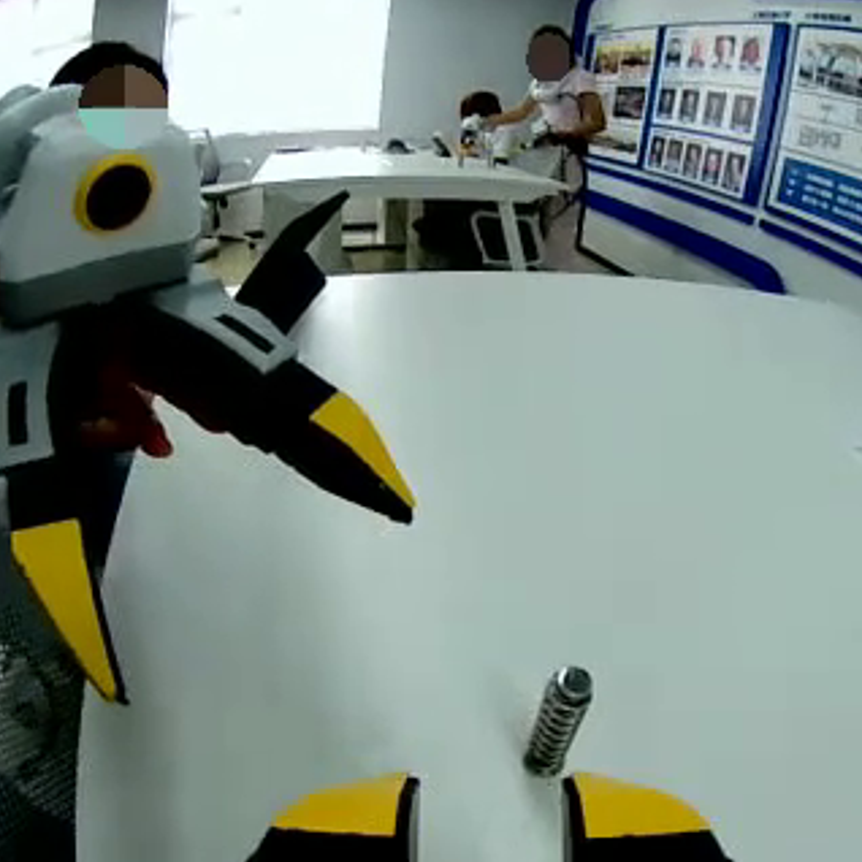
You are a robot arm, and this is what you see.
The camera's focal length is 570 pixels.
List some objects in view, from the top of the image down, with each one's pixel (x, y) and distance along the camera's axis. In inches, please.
blue white poster board: [622, 60]; 118.8 in
blue white poster board: [706, 115]; 99.1 in
white desk: [291, 182]; 66.3 in
gray mesh chair: [215, 193]; 124.9 in
gray mesh chair: [486, 229]; 86.3 in
metal spring: [565, 700]; 6.9 in

